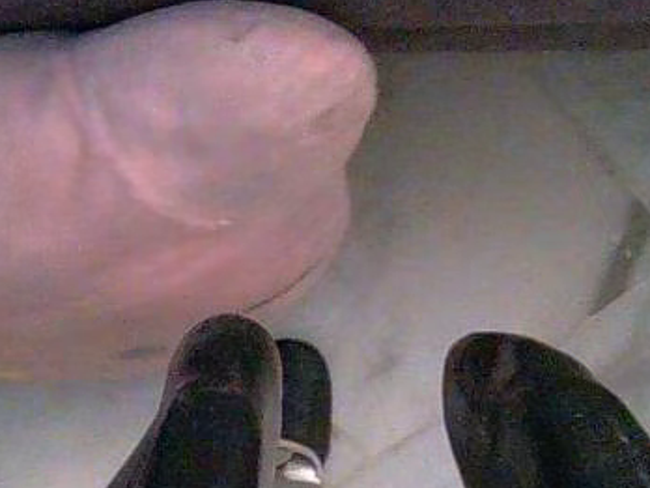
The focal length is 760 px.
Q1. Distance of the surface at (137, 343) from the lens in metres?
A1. 0.455

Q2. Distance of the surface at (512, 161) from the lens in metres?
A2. 0.653

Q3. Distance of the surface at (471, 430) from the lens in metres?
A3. 0.093

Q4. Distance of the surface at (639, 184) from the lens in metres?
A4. 0.664

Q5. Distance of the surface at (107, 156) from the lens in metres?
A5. 0.328

